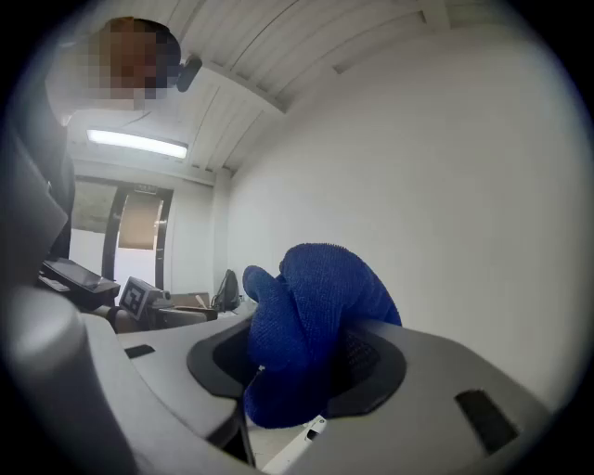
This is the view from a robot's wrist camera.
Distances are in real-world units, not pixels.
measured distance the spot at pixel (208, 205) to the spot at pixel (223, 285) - 120.8 cm
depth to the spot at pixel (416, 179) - 44.3 cm
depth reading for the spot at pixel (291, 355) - 6.7 cm
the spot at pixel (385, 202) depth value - 52.6 cm
